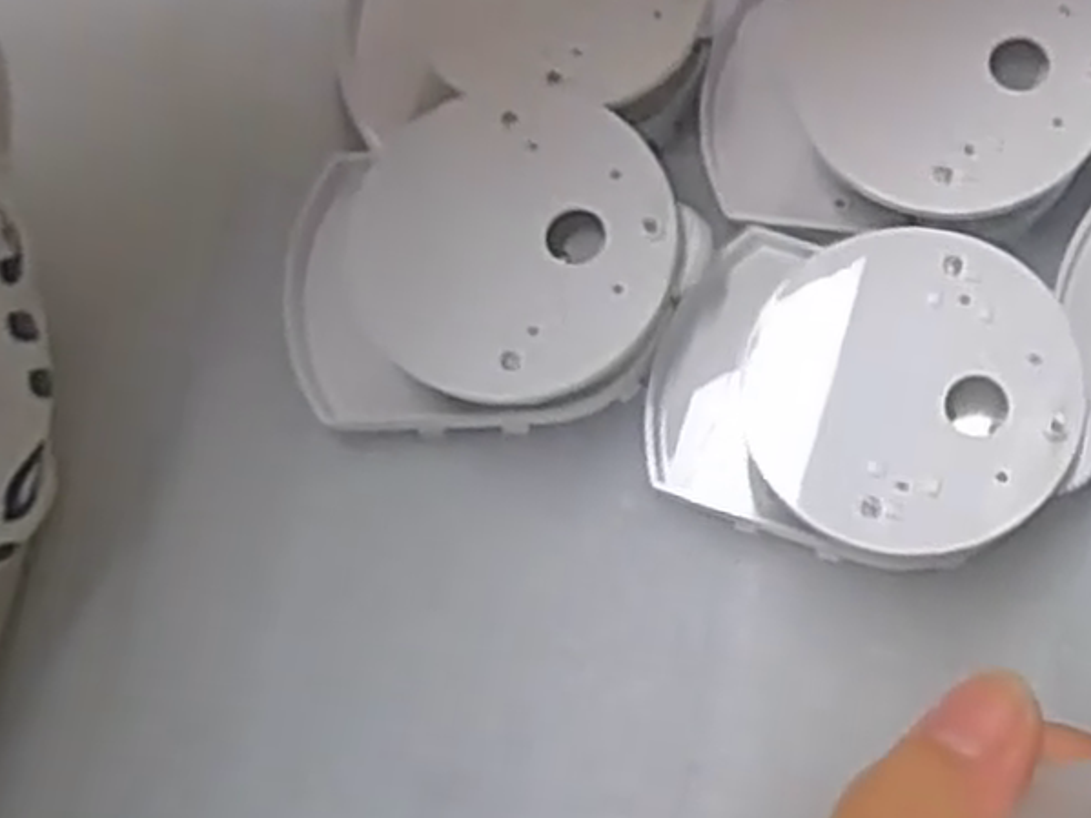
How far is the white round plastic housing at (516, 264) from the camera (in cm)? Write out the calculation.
Endpoints: (291, 258), (698, 258)
Actual size ≈ 8.4 cm
Apparent size = 698 − 291 = 407 px
Focal length ≈ 1390 px
Distance from the camera = focal length × actual size / apparent size = 1390 × 8.4 / 407 = 28.7 cm
